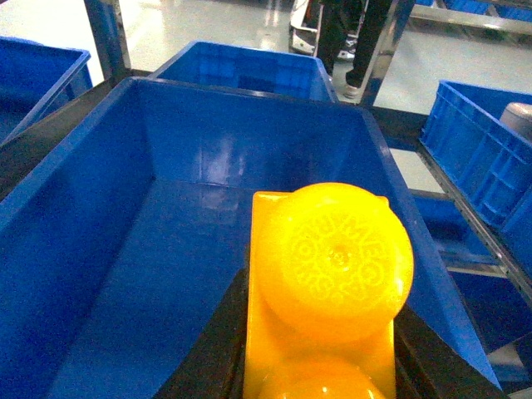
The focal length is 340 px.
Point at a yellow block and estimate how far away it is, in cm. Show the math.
Pixel: (331, 261)
Edges: (249, 288), (407, 296)
Apparent size = √((407 - 249)² + (296 - 288)²) = 158 px
Actual size ≈ 3.2 cm
Depth = focal length · actual size / apparent size = 340 · 3.2 / 158 = 6.9 cm
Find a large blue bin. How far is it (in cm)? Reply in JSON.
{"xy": [125, 232], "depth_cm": 46.6}
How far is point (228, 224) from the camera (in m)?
0.52
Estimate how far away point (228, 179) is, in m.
0.57
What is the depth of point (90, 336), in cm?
35.7
